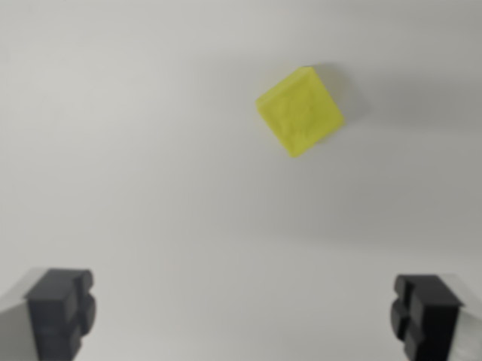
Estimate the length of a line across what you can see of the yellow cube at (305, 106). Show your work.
Real size: about 5.3 cm
Edges: (273, 130), (327, 91)
Apparent size = sqrt((327 - 273)^2 + (130 - 91)^2) = 67 px
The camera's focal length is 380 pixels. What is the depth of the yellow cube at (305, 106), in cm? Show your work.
Distance = focal length * real size / apparent size = 380 * 5.3 / 67 = 30.1 cm
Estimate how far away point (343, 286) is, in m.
0.418
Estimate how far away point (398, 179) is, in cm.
38.4
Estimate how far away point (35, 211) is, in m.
0.385
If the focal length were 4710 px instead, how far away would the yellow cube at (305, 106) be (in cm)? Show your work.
Distance = focal length * real size / apparent size = 4710 * 5.3 / 67 = 372.6 cm
